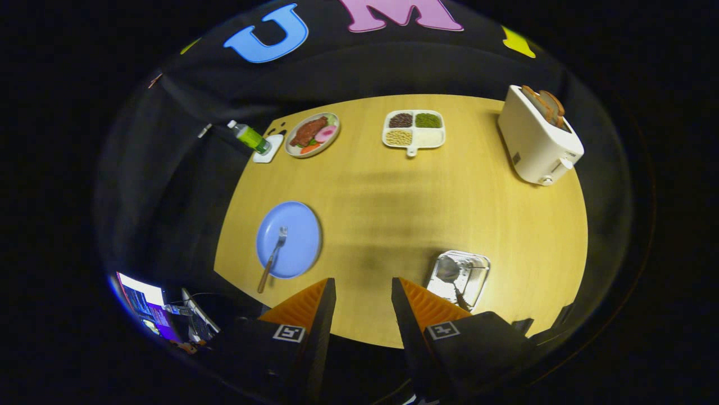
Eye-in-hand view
Find the distance between the blue plate at x=297, y=228 and the camera.
42.4cm

Depth of the wooden table at x=393, y=208 from the viewer?
37.6cm

In this photo, does the fork at x=270, y=261 lie less than 20cm from the point the shot was taken from?
Nope

Which object lies further away from the lens, the spot at x=441, y=201 or the green bottle at x=250, y=137?
The green bottle at x=250, y=137

If I'm looking through this camera, how far away is the spot at x=254, y=167?
63.2cm

How far off is the green bottle at x=250, y=137 from the fork at x=270, y=261?
51.0cm

Looking at this photo, what's the depth of the spot at x=455, y=179?
35.5cm

depth of the spot at x=336, y=105
63.3cm

